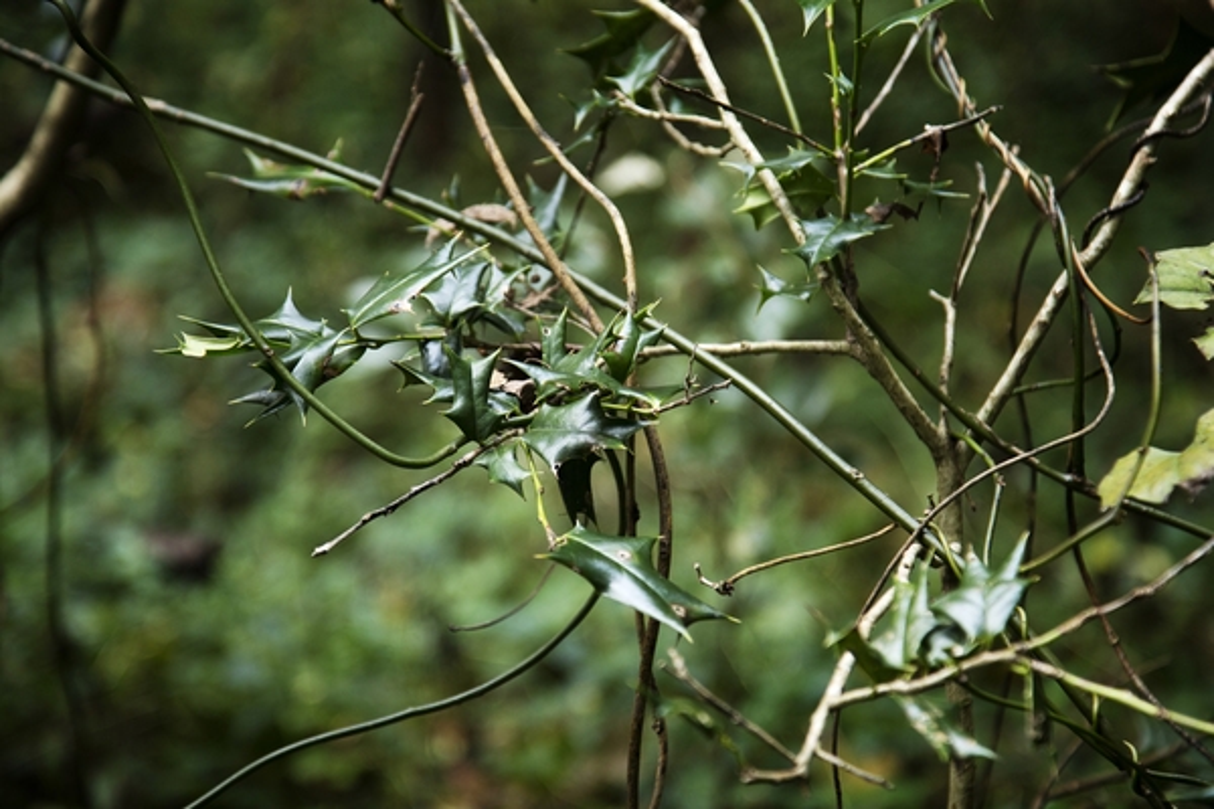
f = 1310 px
Prompt: Looking at the picture, what's the actual width of the dry stick at (521, 199)? [centimeters]
Response: 0.5 centimetres

Prompt: How broad is the thin twig at (786, 561)? [centimeters]
Response: 0.2 centimetres

Prompt: I need the length of the holly leaf at (630, 577). [centimeters]
Response: 6.0 centimetres

Prompt: How far does the thin twig at (786, 561) lie from the point of view of this shot? [centimeters]
Response: 44.7 centimetres

Prompt: What distance is the holly leaf at (630, 577) from the camera at? [centimeters]
Response: 40.7 centimetres

Prompt: What's the end-to-end length of the thin twig at (786, 561)? [centimeters]
Response: 6.9 centimetres

